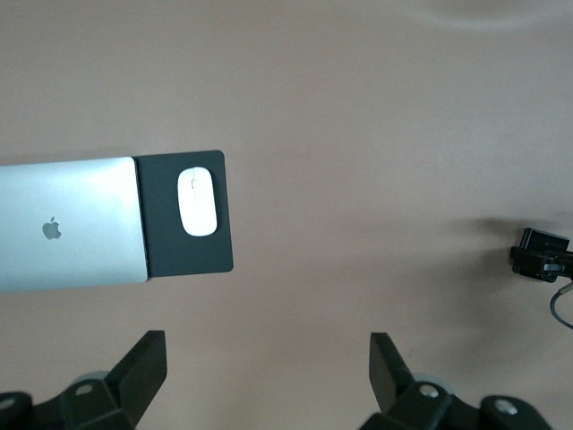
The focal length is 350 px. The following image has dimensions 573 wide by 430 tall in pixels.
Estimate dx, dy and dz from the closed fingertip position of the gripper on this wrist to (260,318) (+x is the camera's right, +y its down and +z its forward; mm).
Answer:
(-41, 113, 445)

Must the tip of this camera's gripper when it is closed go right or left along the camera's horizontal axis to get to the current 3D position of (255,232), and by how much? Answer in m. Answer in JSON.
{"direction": "left", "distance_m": 0.047}

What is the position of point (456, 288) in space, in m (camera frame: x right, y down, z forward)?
(0.296, 0.123, 0.613)

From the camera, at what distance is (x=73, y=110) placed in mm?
569

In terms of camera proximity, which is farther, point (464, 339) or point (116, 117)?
point (464, 339)

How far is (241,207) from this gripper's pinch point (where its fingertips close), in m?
0.44

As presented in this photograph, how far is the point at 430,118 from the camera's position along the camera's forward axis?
585 mm

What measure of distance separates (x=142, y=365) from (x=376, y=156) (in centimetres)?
52.8

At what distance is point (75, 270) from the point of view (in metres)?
0.58

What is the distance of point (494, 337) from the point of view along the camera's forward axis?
62.2cm

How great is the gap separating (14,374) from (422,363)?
725mm

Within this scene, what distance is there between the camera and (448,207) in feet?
1.97

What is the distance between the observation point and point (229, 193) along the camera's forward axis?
58.8cm

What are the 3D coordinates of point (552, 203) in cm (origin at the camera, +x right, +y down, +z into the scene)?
(46.2, -2.6, 60.3)

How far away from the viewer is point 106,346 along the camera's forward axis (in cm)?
60.8

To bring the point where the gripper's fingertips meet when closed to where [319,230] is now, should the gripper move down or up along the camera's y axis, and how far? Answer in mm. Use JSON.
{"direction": "up", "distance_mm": 42}

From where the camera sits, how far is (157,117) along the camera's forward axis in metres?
0.57

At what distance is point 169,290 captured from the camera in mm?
601

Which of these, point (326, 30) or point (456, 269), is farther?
point (456, 269)

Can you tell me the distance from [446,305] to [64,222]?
67.5cm

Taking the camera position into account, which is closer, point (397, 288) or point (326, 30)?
point (326, 30)

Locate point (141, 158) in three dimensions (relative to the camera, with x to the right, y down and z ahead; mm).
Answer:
(-247, -102, 579)

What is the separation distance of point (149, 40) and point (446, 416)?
641 mm

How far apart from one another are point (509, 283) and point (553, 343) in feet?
0.47

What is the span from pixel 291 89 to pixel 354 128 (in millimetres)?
125
